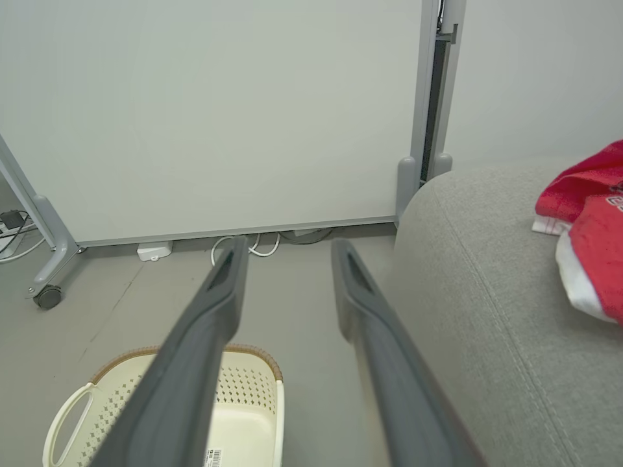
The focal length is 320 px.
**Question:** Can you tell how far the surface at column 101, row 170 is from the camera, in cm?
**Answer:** 74.8 cm

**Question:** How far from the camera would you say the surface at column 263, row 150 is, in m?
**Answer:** 0.723 m

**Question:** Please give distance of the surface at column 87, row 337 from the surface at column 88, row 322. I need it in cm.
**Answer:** 5.2 cm

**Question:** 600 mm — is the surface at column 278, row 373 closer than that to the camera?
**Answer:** yes

